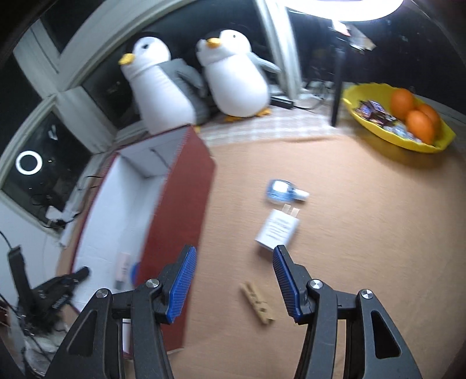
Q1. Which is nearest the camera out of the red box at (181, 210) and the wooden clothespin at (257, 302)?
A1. the wooden clothespin

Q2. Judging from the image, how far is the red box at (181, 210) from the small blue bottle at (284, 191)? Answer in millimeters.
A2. about 141 mm

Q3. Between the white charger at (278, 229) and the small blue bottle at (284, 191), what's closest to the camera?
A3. the white charger

